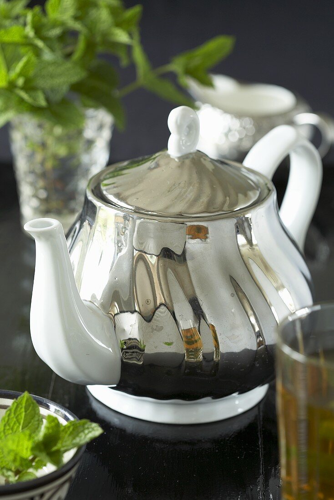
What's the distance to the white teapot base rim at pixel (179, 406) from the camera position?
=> 24.9 inches.
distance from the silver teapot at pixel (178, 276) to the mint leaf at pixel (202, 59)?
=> 13.4 inches.
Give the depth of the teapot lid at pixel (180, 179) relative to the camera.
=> 24.5 inches.
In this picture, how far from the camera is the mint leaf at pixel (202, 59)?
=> 35.1 inches.
